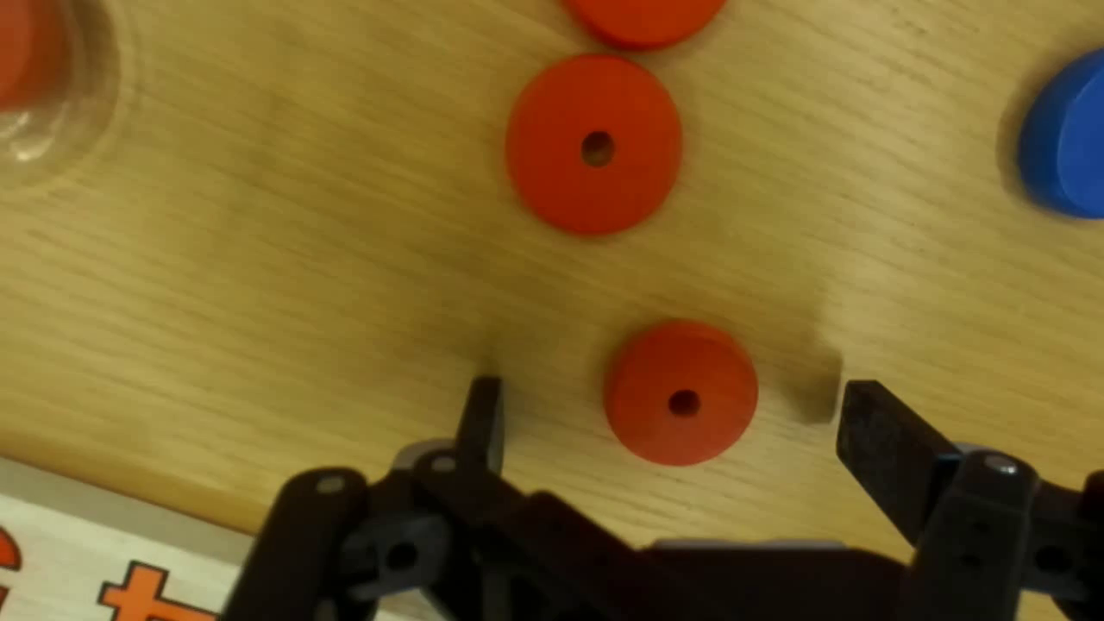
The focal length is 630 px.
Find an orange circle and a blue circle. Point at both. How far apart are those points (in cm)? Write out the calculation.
Orange circle: pixel (596, 104), depth ≈ 12.7 cm
Blue circle: pixel (1063, 126), depth ≈ 13.6 cm
Difference across the image ≈ 10.1 cm
Depth difference = 13.6 - 12.7 = 0.9 cm
Straight-line distance = √(difference across the image² + depth difference²) = √(10.1² + 0.9²) = 10.1 cm
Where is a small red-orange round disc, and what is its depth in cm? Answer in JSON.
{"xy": [638, 24], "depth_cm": 12.3}
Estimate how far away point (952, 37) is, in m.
0.14
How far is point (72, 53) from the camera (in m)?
0.12
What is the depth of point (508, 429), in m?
0.16
